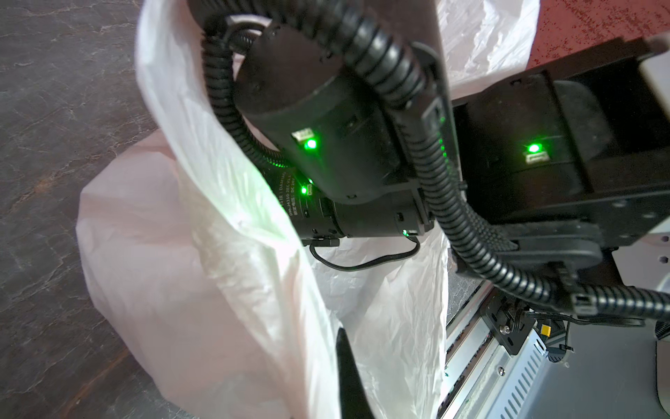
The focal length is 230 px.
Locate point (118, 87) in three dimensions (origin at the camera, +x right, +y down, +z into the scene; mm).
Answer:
(-257, -135, 282)

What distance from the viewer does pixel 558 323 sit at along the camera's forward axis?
380mm

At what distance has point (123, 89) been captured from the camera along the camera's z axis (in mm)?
284

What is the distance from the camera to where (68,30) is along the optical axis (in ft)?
0.941

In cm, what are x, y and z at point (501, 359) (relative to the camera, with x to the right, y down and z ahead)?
(23.4, 19.6, 32.5)

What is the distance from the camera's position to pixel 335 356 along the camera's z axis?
0.063 metres

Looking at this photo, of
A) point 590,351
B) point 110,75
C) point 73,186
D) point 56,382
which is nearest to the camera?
point 56,382

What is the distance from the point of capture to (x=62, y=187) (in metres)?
0.230

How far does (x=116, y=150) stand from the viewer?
0.257 metres

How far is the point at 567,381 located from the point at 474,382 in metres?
0.178

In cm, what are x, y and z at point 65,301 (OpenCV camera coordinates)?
(-22.9, 7.5, 20.2)

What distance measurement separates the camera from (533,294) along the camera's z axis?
0.086 m

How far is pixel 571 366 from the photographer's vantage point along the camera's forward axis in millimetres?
363

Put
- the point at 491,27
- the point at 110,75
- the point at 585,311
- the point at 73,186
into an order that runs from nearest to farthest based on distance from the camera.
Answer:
the point at 585,311
the point at 491,27
the point at 73,186
the point at 110,75

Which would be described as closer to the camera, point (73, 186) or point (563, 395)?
point (73, 186)

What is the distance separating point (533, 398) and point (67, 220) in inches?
22.90

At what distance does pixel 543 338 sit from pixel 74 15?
0.778 m

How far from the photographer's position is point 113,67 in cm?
28.9

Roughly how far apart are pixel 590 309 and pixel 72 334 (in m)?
0.334

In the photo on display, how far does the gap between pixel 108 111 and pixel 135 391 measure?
273mm

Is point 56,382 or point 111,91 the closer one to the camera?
point 56,382

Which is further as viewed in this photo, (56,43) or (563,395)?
(563,395)
